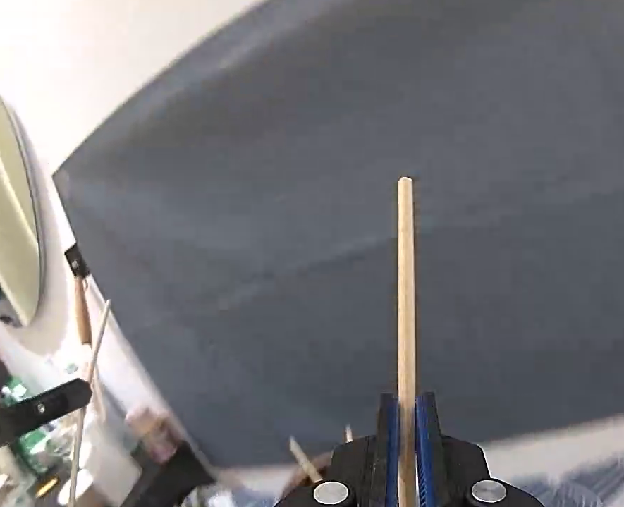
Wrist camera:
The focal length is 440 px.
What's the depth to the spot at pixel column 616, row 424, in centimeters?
41.0cm

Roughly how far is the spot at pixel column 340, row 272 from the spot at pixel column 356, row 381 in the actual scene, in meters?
0.151m

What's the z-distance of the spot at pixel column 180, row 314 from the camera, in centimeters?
63.3cm

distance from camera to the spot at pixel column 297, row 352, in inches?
22.0in

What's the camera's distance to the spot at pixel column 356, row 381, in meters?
0.539m

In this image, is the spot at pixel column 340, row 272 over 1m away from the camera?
No

